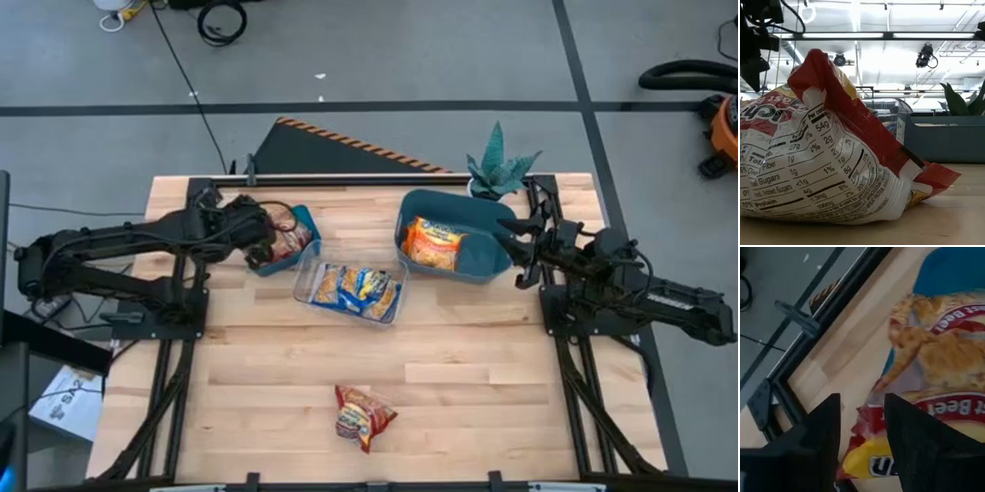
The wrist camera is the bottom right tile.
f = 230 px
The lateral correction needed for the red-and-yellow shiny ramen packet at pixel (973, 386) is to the right.
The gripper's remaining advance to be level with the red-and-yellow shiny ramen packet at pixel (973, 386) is 5.1 centimetres.
